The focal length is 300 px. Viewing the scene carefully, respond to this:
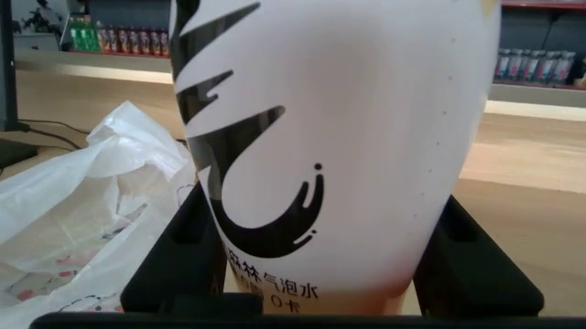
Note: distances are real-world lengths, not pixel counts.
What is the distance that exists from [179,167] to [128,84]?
0.344 metres

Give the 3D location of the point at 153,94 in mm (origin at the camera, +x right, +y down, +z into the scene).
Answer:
(-293, -149, 630)

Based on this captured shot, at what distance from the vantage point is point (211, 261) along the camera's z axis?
0.075 m

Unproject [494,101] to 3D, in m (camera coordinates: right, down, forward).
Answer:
(0.277, -0.086, 0.402)

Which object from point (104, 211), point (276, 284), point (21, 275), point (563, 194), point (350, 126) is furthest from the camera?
point (563, 194)

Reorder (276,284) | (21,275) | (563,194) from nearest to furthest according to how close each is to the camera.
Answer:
(276,284)
(21,275)
(563,194)

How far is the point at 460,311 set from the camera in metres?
0.066

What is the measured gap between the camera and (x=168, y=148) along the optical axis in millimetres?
408

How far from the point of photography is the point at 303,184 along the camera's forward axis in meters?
0.061

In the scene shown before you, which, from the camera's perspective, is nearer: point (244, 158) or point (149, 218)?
point (244, 158)

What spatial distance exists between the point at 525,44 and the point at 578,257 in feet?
6.243

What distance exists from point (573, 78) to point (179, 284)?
2213 mm

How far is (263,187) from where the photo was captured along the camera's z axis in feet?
0.210

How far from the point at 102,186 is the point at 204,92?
475mm

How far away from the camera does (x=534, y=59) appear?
1590 mm

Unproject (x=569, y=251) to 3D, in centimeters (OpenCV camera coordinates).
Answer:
(36.8, 11.5, 39.0)

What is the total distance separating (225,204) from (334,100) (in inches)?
1.40

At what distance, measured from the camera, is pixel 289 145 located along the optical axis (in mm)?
58

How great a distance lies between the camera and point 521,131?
487 mm

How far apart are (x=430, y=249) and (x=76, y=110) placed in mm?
843

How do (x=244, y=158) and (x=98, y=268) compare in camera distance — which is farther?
(x=98, y=268)

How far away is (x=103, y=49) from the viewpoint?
1.999 metres

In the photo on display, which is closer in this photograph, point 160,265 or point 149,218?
point 160,265
